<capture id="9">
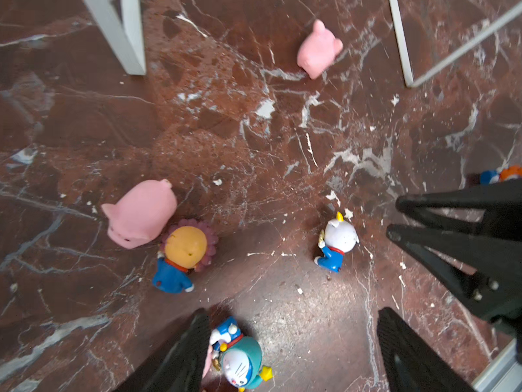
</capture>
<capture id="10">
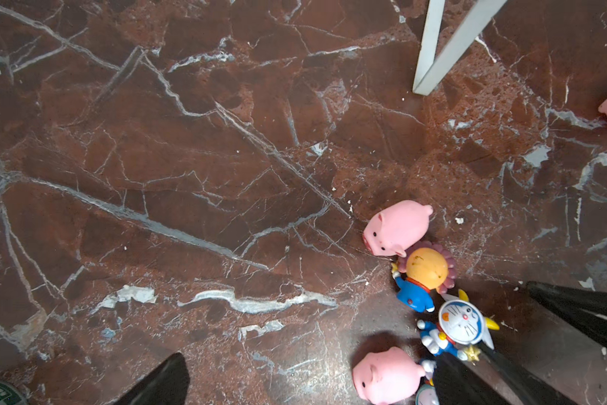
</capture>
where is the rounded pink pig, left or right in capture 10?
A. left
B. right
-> B. right
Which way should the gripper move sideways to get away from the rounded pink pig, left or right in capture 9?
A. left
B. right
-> B. right
